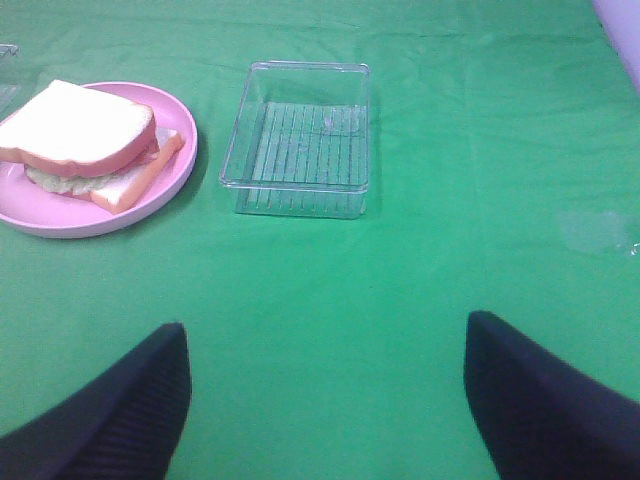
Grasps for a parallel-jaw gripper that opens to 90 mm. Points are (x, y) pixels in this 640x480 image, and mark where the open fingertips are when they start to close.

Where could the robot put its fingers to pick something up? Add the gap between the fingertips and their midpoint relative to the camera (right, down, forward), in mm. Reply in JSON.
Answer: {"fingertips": [[231, 117], [261, 120]], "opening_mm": 33, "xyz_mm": [-80, -111, 541]}

